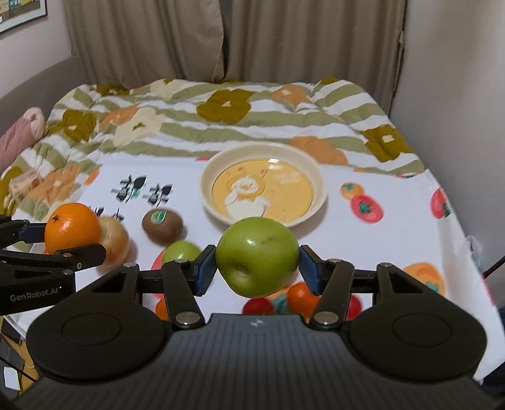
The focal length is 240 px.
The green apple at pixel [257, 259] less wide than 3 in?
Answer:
yes
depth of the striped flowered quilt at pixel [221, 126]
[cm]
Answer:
89.8 cm
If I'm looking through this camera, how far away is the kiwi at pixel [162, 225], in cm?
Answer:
29.7 cm
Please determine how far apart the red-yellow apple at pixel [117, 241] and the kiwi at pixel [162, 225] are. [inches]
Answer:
2.6 in
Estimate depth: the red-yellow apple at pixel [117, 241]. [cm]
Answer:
26.1 cm
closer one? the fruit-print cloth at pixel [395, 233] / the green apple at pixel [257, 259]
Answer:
the green apple
